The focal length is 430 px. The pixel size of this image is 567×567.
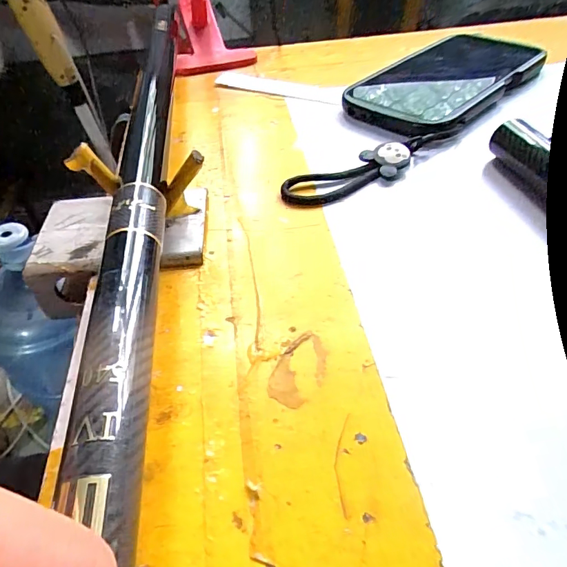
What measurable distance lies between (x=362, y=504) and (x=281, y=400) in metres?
0.042

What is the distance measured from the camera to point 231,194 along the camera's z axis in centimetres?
23.9

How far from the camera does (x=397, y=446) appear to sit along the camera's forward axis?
137mm

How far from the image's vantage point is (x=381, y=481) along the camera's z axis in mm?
131

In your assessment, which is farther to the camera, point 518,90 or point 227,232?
point 518,90

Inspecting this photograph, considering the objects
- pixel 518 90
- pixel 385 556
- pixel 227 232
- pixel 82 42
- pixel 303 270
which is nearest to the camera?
pixel 385 556

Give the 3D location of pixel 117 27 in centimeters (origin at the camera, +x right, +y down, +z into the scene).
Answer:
(-45.1, -69.6, 117.5)

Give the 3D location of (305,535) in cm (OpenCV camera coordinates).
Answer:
(0.6, 7.1, 12.2)

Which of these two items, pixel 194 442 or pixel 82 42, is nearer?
pixel 194 442

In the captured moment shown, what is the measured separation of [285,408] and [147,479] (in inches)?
1.92

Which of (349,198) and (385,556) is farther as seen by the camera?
(349,198)

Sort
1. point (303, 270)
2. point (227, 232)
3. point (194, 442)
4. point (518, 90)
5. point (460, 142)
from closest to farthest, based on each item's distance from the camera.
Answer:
point (194, 442), point (303, 270), point (227, 232), point (460, 142), point (518, 90)

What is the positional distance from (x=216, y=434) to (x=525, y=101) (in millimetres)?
328

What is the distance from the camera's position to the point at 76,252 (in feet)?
0.663

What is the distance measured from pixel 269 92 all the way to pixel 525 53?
192 millimetres

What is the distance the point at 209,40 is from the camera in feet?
1.275

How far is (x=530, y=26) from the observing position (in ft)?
1.344

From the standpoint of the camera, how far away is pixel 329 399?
151 millimetres

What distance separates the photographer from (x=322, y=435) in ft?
0.463

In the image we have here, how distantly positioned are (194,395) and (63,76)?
3.608ft

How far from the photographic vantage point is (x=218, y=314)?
0.180 metres

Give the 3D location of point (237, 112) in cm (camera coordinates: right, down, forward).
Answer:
(-3.3, -12.3, 31.0)

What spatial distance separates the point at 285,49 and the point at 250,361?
0.337 metres
